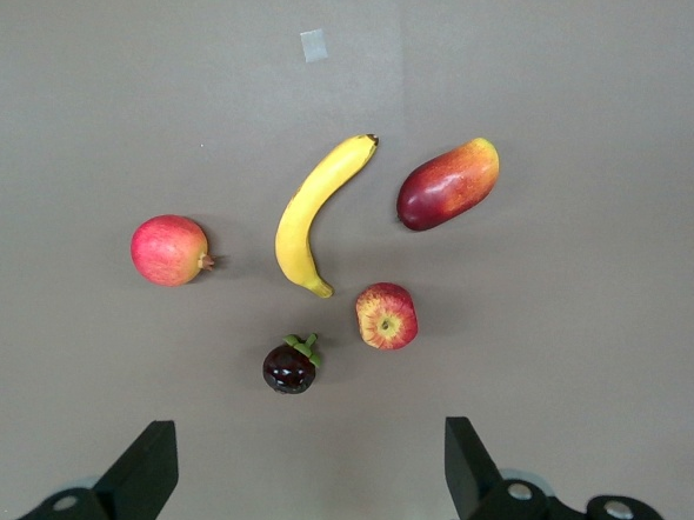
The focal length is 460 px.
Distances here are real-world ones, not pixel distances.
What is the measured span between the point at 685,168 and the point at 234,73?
1.660ft

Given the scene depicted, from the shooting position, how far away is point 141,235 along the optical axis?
1.515 ft

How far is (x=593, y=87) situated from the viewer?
1.594 ft

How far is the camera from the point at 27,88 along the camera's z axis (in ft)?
1.60

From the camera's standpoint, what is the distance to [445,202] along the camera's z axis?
18.08 inches

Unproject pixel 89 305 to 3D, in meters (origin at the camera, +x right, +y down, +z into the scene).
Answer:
(-0.313, 0.055, 0.548)

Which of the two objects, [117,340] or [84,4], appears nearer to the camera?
[84,4]

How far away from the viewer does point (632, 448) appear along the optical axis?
59.1 centimetres

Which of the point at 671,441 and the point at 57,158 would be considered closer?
the point at 57,158

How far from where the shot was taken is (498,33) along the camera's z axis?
1.554 ft

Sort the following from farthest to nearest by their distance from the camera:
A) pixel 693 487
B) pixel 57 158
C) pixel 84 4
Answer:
pixel 693 487
pixel 57 158
pixel 84 4

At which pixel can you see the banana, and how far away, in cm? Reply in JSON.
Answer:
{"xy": [313, 210], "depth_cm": 48.4}

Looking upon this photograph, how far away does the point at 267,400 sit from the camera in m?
0.58

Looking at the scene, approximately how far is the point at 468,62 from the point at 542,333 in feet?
1.07

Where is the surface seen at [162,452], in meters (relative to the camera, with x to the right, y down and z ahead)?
(-0.057, 0.059, 0.139)

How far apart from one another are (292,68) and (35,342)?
1.502 feet

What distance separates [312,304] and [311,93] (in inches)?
9.42

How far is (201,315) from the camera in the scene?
0.55 meters

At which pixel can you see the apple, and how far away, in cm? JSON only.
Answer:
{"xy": [386, 315], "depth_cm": 48.3}
